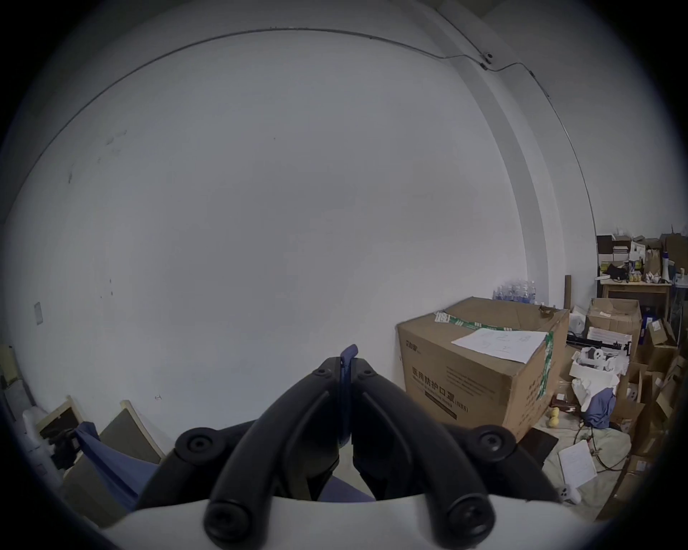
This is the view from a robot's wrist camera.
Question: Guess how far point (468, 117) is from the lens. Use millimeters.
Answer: I'd say 1088 millimeters.

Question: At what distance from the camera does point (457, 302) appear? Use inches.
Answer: 40.3 inches from the camera.

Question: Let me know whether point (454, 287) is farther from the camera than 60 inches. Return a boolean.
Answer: false

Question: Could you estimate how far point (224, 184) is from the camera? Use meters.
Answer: Roughly 0.696 meters.

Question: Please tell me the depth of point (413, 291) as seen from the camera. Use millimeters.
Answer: I'd say 934 millimeters.

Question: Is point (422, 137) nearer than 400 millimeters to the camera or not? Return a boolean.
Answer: false

